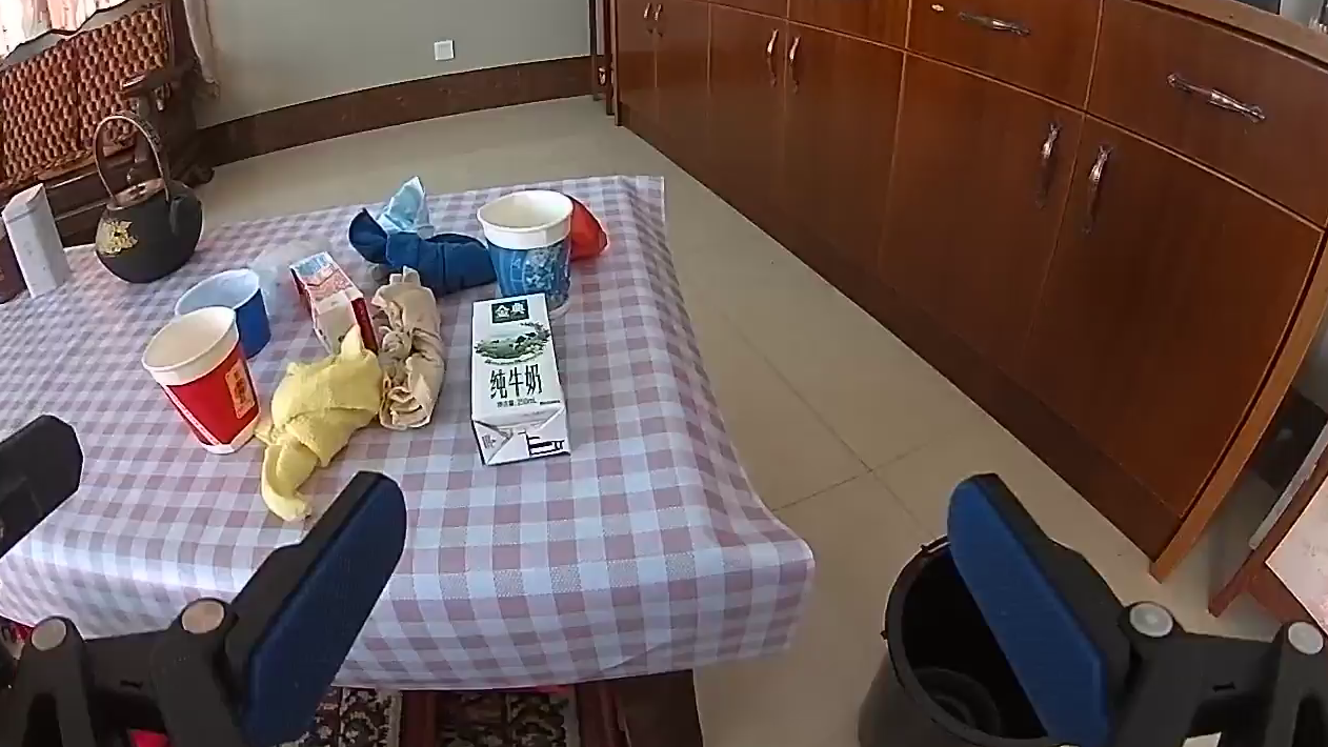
The true width of the white box @ [514, 389] is 5.2 cm.
The range from the camera to the dark bin @ [946, 717] is 38.9 cm.
Between the white box @ [514, 389] and the blue patterned cup @ [525, 227], the greater distance from the camera belongs to the blue patterned cup.
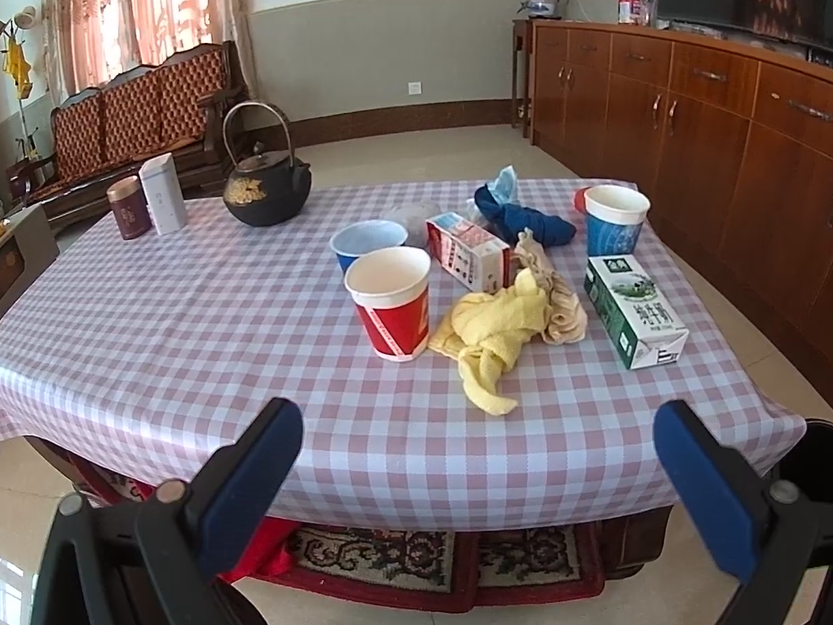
The true width of the red paper cup @ [385, 281] is 5.9 cm.
The range from the camera to the blue rag @ [510, 220] is 47.8 cm.
Between the black teapot @ [267, 188] and the blue-white cup @ [616, 210], the greater distance from the camera belongs to the black teapot.
